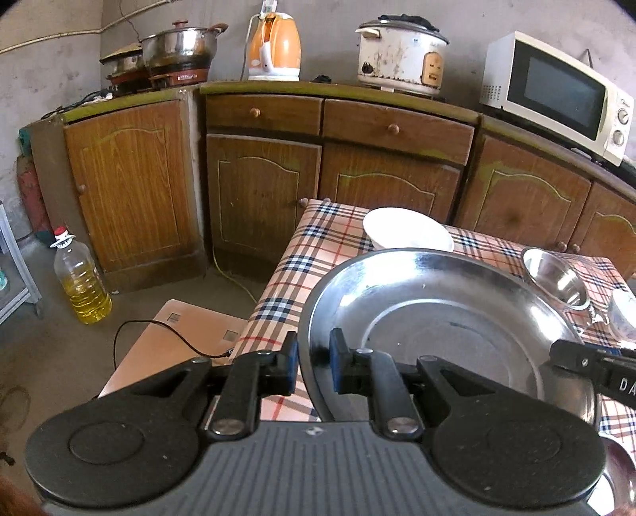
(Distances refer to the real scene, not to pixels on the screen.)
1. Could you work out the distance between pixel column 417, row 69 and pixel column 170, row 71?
777 millimeters
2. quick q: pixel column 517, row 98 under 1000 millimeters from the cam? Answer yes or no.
Yes
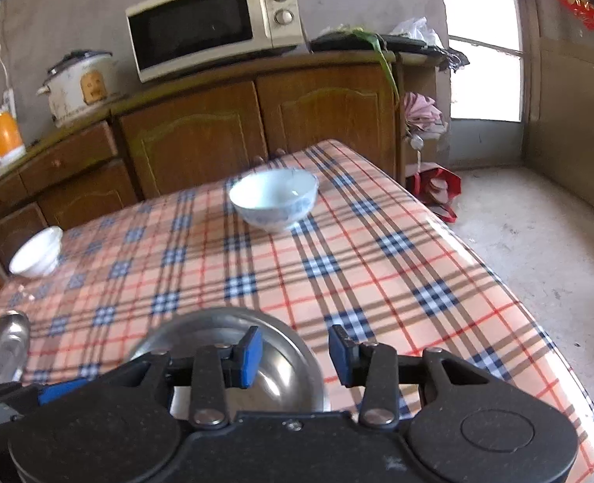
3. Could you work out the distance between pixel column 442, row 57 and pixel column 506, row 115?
1356 millimeters
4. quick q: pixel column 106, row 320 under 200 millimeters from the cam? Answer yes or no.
No
